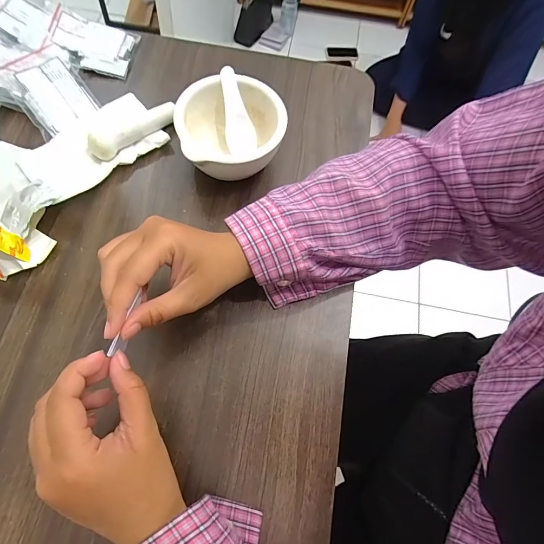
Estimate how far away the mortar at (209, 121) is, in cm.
30.7
